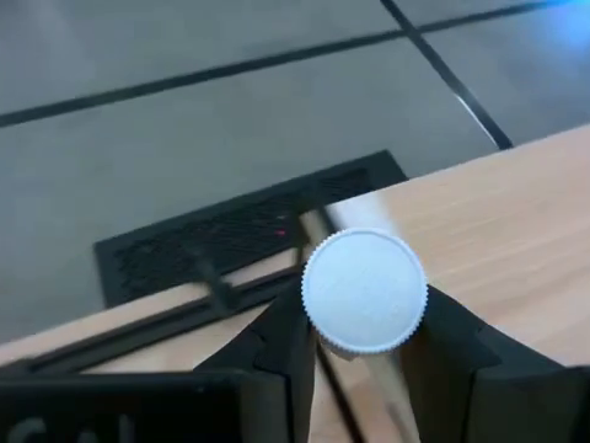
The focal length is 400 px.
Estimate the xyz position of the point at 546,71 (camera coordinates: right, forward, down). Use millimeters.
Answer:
(1221, 1864, -726)

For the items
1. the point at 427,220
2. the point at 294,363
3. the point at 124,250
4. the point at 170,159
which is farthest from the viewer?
the point at 170,159

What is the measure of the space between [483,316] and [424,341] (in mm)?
164

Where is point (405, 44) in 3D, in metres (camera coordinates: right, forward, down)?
(0.549, 1.957, -0.879)

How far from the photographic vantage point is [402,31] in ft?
6.658

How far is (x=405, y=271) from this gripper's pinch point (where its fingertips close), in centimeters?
2.8

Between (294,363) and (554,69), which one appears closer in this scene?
(294,363)

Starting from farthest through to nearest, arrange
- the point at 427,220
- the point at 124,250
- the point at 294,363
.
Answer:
the point at 124,250
the point at 427,220
the point at 294,363

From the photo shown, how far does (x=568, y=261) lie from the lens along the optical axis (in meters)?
0.236

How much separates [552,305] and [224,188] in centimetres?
132.1

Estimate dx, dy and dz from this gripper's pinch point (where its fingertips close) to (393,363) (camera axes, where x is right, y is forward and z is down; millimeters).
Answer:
(36, 95, 54)

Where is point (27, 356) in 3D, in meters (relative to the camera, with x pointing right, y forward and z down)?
(-0.215, 0.328, 0.109)

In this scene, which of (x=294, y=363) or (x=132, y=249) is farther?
(x=132, y=249)

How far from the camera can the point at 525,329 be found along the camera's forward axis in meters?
0.213

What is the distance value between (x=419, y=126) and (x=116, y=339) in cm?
156.4

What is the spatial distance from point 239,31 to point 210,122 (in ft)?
2.106

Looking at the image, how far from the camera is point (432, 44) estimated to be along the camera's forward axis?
1953 mm

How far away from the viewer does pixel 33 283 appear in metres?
1.268

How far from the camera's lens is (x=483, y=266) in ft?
0.768

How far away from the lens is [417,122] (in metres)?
1.671

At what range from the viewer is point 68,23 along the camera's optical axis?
1.990 metres

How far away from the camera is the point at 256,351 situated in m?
0.065

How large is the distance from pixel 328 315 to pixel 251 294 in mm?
289

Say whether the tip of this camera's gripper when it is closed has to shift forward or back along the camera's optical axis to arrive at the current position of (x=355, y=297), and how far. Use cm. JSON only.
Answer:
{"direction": "back", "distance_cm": 2.7}

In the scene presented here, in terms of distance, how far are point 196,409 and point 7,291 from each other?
1.512 meters

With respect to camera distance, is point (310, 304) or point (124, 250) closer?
point (310, 304)

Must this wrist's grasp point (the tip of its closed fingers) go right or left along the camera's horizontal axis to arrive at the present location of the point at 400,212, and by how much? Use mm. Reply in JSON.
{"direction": "right", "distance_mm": 52}
